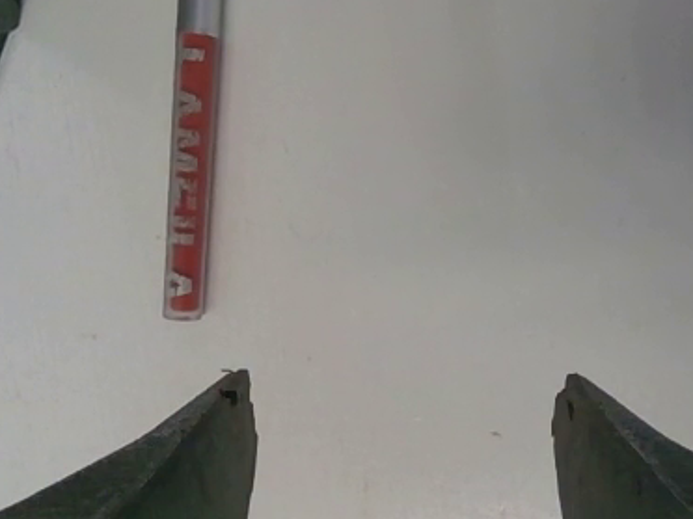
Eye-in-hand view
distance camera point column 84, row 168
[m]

0.310 metres

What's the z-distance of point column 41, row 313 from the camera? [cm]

32.7 centimetres

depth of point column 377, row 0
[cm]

23.9 centimetres

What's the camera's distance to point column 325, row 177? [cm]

25.1 centimetres

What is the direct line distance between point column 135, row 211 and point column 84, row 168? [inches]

1.2 inches

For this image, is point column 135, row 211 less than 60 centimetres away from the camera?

Yes

